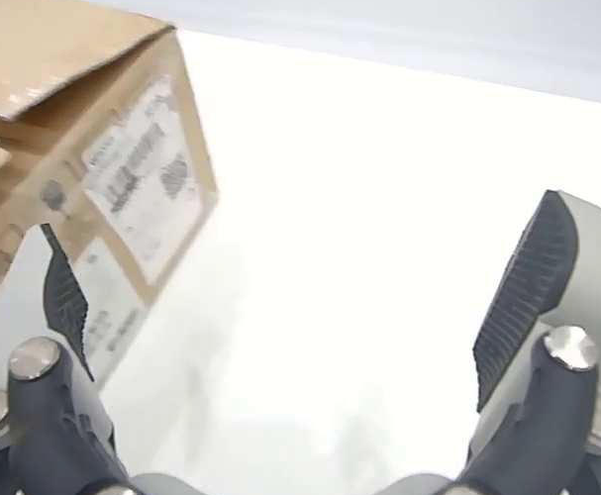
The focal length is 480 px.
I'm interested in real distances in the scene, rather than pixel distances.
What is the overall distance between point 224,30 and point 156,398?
145.4 cm

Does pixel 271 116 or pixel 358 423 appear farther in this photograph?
pixel 271 116

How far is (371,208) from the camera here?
0.394 meters

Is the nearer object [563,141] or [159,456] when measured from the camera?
[159,456]

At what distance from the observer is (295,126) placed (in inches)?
17.41

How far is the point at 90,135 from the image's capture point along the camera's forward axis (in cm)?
23.7

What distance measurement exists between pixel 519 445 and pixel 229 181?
1.190 feet

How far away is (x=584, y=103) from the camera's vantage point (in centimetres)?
44.9

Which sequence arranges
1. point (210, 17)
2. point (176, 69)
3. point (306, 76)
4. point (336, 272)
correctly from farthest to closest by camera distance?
point (210, 17), point (306, 76), point (336, 272), point (176, 69)

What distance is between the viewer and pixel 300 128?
17.41 inches

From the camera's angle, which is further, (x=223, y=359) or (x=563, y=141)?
(x=563, y=141)

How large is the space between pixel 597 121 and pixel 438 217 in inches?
8.03

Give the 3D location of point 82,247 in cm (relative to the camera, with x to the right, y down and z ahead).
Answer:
(-11.6, 0.2, 26.0)

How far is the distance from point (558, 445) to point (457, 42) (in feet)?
5.372

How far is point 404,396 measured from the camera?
32.0cm

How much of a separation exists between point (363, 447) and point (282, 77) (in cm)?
33.8

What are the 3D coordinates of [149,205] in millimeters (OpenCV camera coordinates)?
(-98, -23, 309)

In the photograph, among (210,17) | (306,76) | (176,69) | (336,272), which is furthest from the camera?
(210,17)

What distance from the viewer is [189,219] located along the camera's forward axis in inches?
14.37

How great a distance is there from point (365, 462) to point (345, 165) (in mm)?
224

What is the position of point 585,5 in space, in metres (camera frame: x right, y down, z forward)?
(1.027, -0.847, 1.579)

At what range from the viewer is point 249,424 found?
317 millimetres

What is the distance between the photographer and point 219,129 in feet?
1.457
